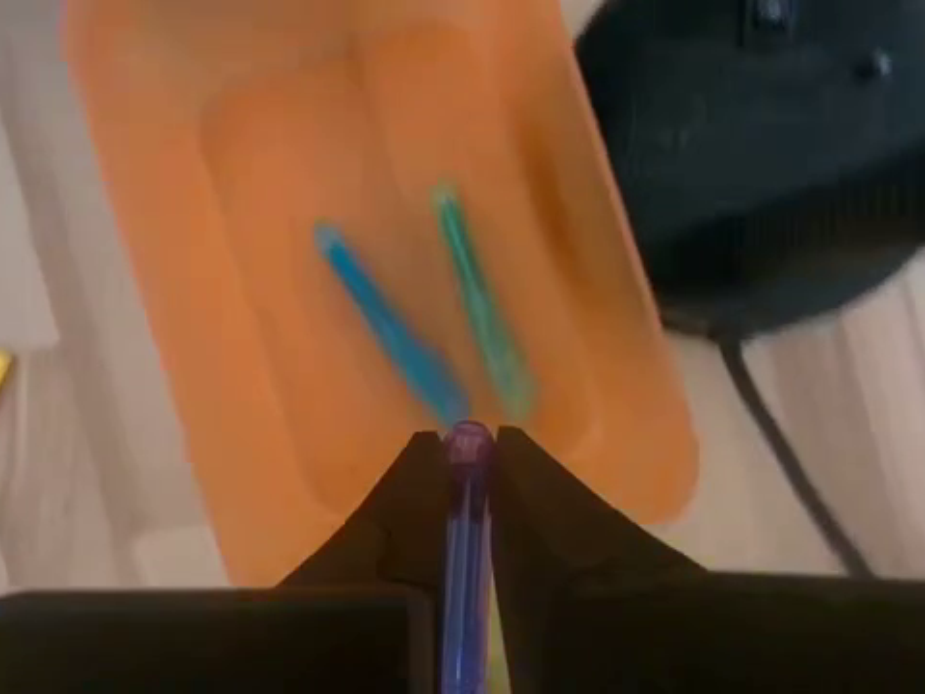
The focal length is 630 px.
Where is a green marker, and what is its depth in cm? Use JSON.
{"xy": [498, 349], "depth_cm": 22.1}
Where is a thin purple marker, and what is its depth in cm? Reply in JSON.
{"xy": [469, 440], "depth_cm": 10.3}
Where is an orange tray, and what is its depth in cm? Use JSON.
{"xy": [288, 112], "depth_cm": 22.9}
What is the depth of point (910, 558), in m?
0.219
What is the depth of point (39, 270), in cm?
23.7
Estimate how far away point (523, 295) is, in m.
0.225
